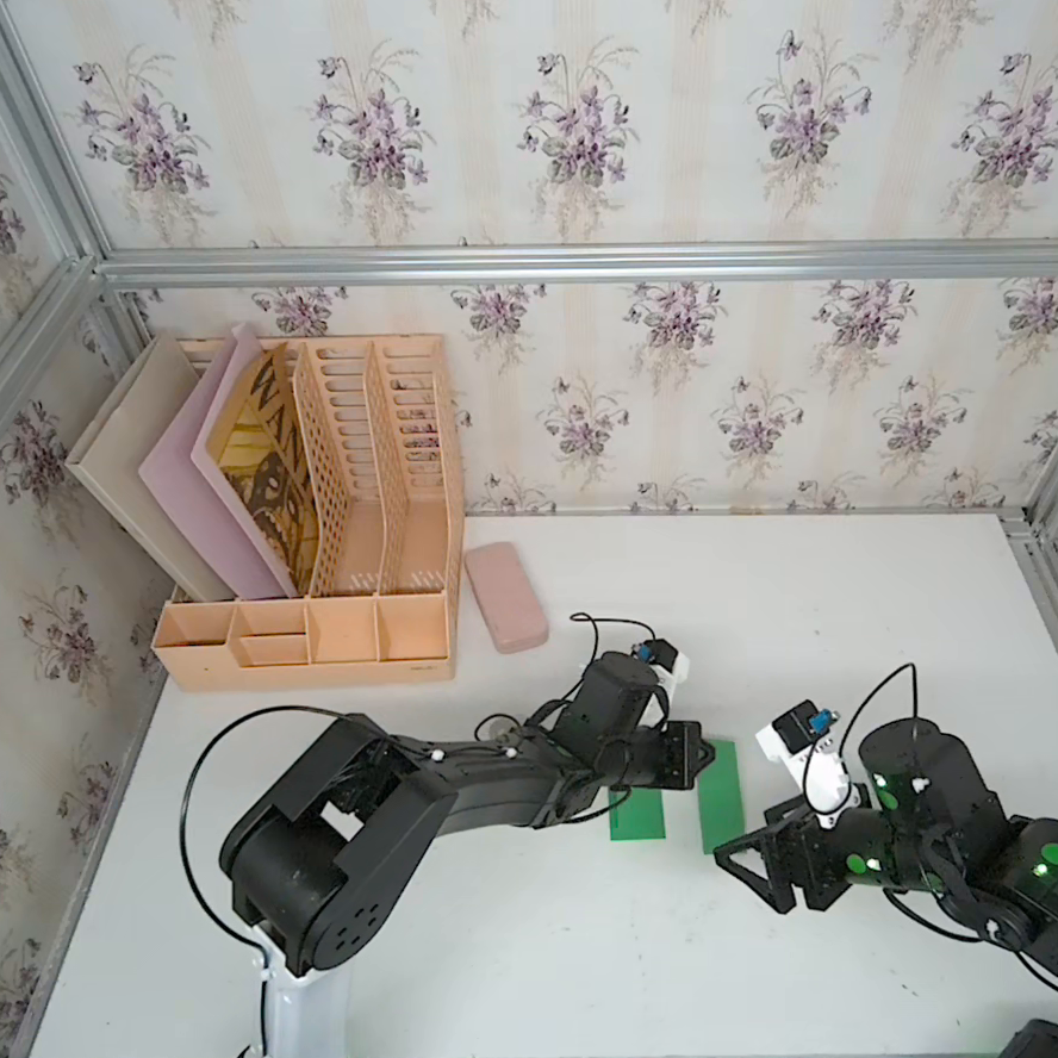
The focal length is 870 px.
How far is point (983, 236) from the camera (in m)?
0.981
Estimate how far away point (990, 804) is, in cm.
58.2
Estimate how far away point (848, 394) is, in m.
1.141
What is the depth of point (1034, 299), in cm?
103.9
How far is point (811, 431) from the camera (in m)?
1.178
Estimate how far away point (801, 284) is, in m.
1.037
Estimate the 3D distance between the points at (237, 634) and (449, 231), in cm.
51.5
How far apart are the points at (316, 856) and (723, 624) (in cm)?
68.3
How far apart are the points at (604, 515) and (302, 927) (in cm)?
83.8
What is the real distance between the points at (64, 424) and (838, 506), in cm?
97.9
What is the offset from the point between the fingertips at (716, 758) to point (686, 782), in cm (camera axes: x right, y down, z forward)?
-4.2, 0.3, -10.4
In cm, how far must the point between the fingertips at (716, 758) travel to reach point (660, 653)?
13.8
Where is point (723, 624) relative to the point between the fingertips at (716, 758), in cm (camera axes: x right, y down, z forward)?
3.3, -13.6, 17.5
